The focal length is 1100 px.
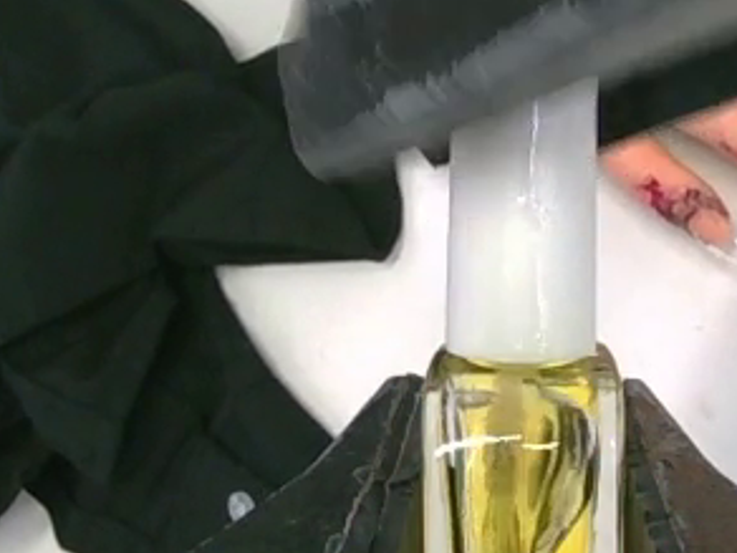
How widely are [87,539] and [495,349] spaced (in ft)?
1.118

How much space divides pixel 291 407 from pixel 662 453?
0.278 meters

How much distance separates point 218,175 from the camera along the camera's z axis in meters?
0.386

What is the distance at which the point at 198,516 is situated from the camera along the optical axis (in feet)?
1.295

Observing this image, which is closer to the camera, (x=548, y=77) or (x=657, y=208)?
(x=548, y=77)

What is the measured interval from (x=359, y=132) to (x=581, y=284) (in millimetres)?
30

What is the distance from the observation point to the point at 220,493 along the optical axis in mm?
389

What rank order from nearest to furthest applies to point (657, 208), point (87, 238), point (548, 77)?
point (548, 77) → point (657, 208) → point (87, 238)

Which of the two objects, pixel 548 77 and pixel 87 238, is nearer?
pixel 548 77

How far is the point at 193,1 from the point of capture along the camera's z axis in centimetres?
44.4

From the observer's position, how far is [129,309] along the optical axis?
1.319 feet

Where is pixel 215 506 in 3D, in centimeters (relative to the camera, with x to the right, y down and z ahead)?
(-5.1, 7.9, 39.0)

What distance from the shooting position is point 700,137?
29.0cm

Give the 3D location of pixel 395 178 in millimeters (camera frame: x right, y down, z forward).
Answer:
(10, -33, 374)

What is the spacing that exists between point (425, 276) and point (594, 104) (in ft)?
0.825

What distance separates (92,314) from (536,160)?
1.032 ft

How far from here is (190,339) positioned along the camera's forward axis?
402 mm

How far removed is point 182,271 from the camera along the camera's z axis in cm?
41.0

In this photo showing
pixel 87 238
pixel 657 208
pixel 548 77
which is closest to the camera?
pixel 548 77

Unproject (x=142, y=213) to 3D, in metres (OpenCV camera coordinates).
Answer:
(-0.076, -0.022, 0.396)

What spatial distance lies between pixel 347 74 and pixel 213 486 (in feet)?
1.015

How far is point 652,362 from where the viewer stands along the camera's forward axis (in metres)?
0.315
